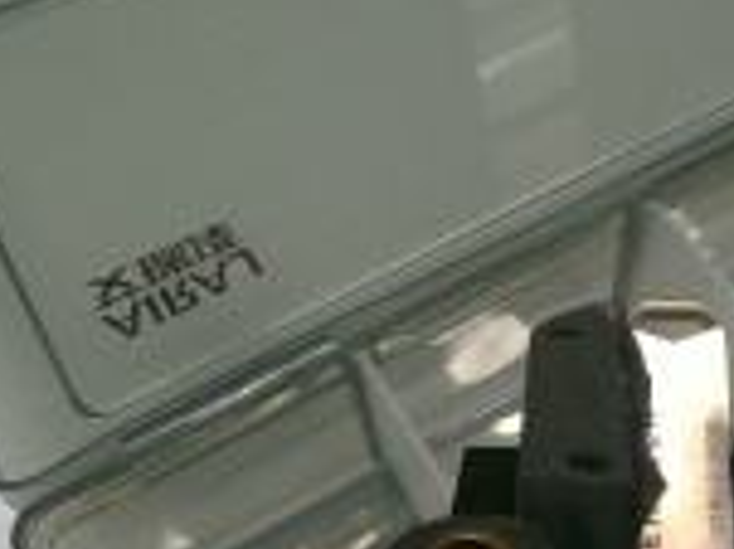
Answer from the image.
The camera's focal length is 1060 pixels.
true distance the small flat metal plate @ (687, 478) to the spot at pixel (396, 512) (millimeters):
91
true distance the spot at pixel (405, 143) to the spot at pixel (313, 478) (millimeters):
72
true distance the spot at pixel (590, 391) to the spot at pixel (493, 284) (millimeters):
69
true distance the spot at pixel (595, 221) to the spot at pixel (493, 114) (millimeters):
65
